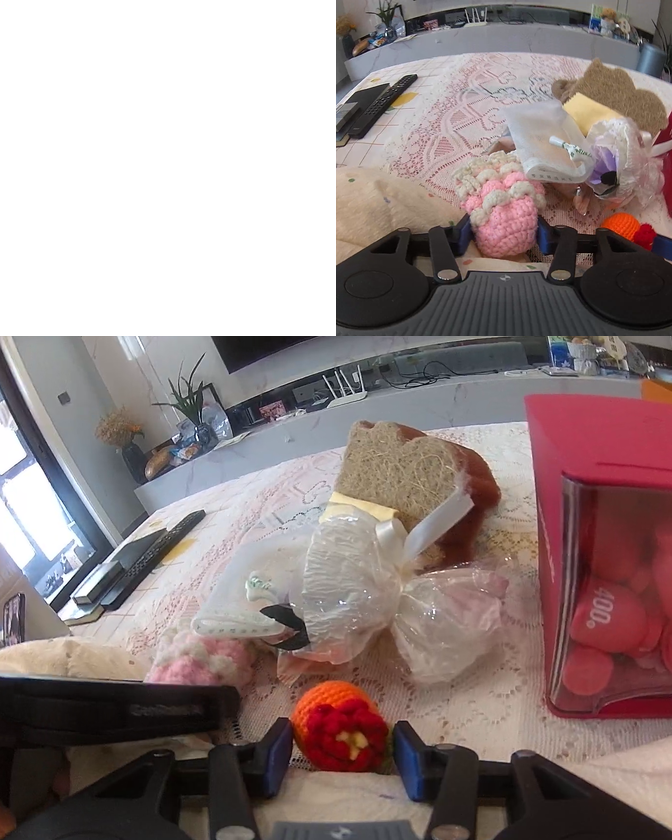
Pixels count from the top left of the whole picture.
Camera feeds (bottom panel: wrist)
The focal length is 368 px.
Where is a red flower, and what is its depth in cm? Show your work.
Location: (338, 727)
Opposite edges: (292, 726), (388, 726)
Span in pixels = 388 - 292 = 96 px
Physical span ≈ 3.3 cm
Distance = focal length · physical span / span in pixels = 368 · 3.3 / 96 = 12.6 cm
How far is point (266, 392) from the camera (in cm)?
165.7
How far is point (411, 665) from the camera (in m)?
0.171
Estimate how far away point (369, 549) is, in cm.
16.3
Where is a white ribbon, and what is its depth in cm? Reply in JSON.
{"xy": [440, 527], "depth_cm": 13.9}
